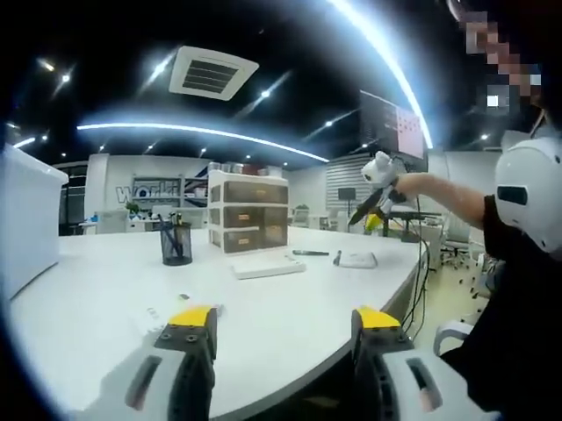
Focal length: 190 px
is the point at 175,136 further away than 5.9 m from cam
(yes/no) No.
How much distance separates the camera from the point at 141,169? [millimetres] 3909 mm.
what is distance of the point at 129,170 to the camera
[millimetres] 3653 mm.
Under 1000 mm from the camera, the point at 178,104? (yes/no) No.
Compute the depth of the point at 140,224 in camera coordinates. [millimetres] 2029 mm.
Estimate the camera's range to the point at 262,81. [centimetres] 217.7 cm.
